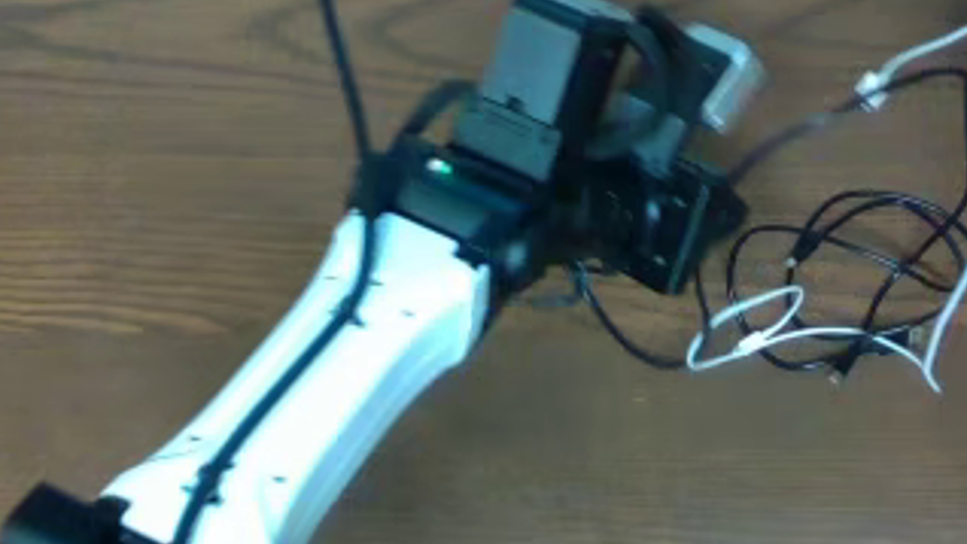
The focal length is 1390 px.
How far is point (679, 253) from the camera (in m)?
0.703
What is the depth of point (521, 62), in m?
0.607
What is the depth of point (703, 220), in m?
0.693
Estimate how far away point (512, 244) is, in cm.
57.6
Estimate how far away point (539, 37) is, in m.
0.601
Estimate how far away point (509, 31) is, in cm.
60.5
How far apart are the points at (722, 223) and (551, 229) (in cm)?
20.7
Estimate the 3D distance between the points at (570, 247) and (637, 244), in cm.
4.3
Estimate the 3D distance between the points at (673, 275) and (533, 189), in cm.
14.2
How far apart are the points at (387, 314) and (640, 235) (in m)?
0.210
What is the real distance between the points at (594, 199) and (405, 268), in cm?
15.5
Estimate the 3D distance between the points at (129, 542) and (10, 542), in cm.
3.7
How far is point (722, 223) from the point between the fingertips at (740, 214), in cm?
2.0
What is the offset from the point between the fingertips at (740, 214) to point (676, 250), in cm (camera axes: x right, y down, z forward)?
-4.6, 3.2, -9.1
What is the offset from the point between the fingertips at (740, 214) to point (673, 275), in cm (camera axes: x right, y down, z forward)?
-4.7, 4.4, -8.9
